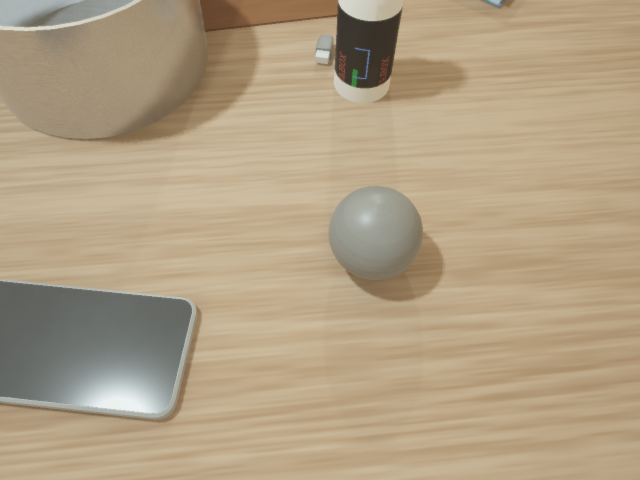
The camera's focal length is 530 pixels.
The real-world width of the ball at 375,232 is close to 0.05 m.
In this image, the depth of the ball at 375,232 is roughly 0.29 m.
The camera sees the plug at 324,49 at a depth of 0.43 m.
